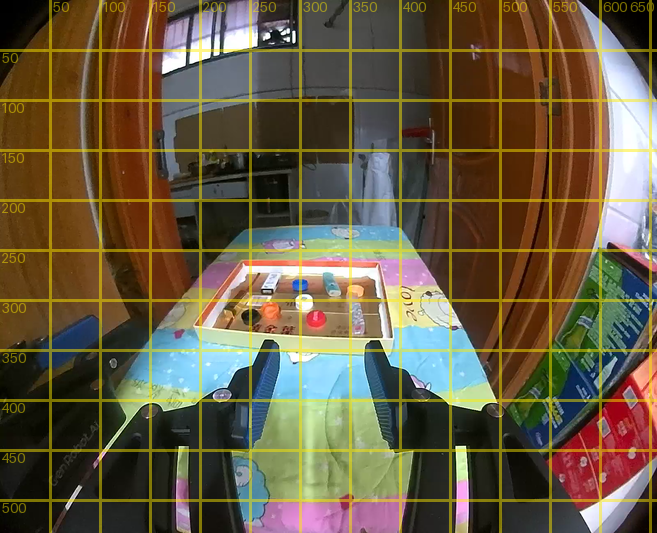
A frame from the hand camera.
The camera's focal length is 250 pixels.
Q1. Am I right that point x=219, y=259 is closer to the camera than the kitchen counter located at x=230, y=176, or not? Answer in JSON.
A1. {"estimate": true}

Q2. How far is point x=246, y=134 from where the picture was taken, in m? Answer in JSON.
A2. {"estimate_m": 2.03}

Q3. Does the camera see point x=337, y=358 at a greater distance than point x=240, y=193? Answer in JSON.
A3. {"estimate": false}

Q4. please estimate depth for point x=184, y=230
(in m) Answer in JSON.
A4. {"estimate_m": 2.05}

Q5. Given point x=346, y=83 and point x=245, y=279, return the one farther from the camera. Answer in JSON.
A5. {"estimate": "point x=346, y=83"}

